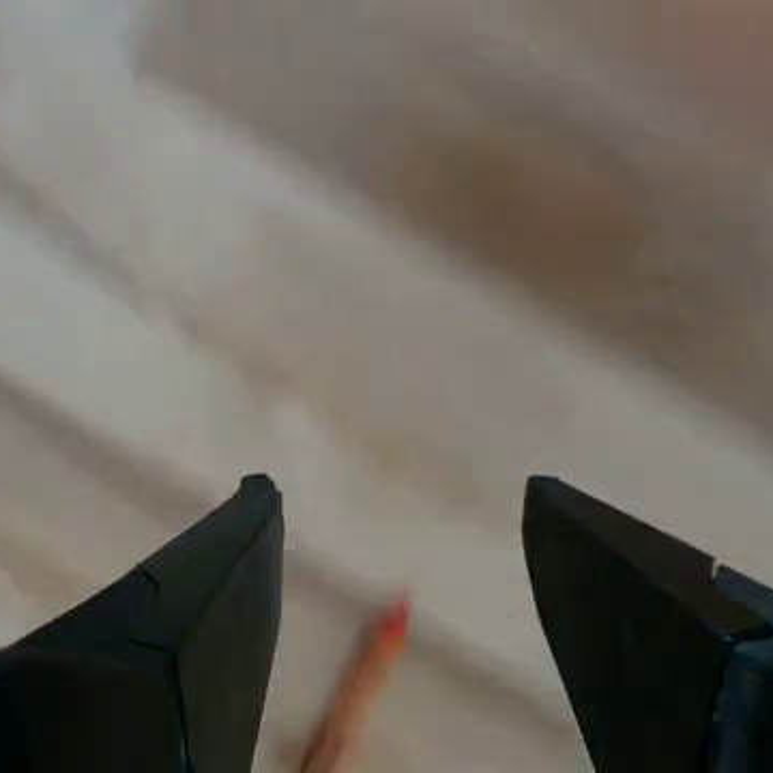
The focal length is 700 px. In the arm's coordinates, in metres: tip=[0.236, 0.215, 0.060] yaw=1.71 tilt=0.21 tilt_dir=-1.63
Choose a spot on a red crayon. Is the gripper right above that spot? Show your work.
Red crayon: pixel (368, 677)
Spot straight below the gripper: (450, 374)
Error right in the image ≈ -0.019 m
Error up in the image ≈ -0.094 m
Image right, in the arm's axes = (cos(yaw), sin(yaw)) = (cos(1.71), sin(1.71)) = (-0.139, 0.990)
Image up, in the arm's axes = (-sin(yaw), cos(yaw)) = (-0.990, -0.139)
Move = error right × image right + error up × image up = -0.019 × (-0.139, 0.990) + (-0.094) × (-0.990, -0.139) = (0.096, -0.006) m
New position = tip + move = (0.236, 0.215) + (0.096, -0.006) = (0.332, 0.209) m
Length of the move = √(0.096² + (-0.006)²) = 0.096 m
Lined up (within 0.02 m)? 0.096 ≥ 0.02, so no
